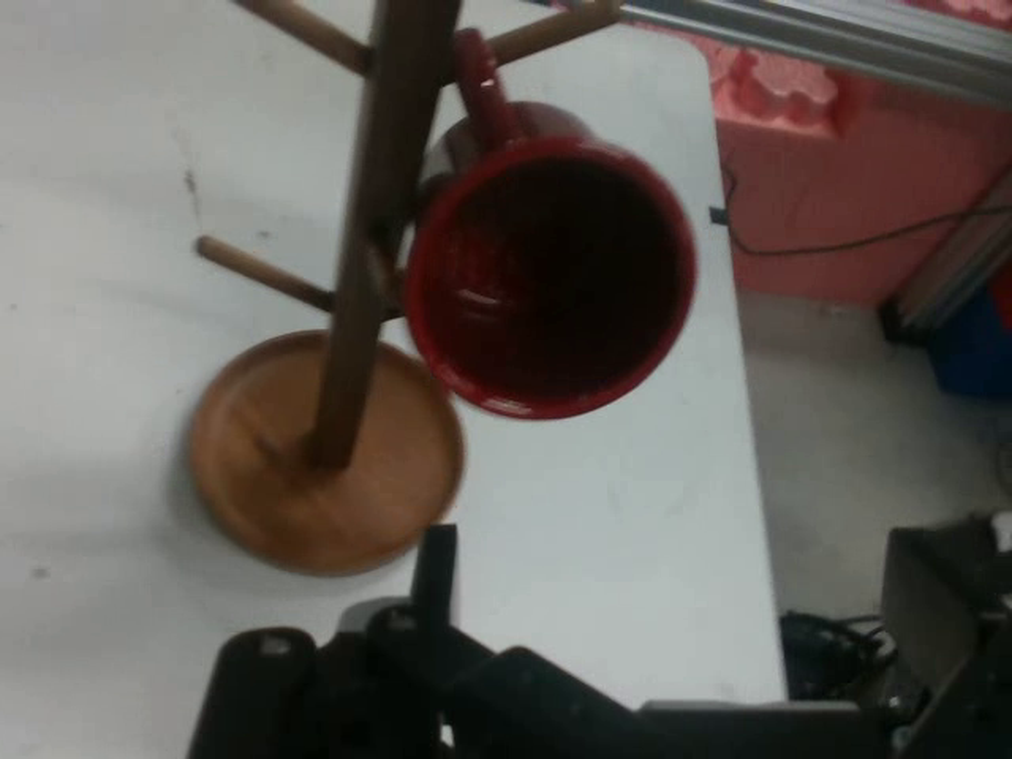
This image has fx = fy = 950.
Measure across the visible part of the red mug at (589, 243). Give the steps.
Actual size ≈ 9.2 cm
Opposite edges: (425, 209), (695, 265)
Size in pixels = √((695 - 425)² + (265 - 209)²) = 276 px
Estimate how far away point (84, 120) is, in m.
0.64
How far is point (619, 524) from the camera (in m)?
0.56
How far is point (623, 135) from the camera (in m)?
0.76
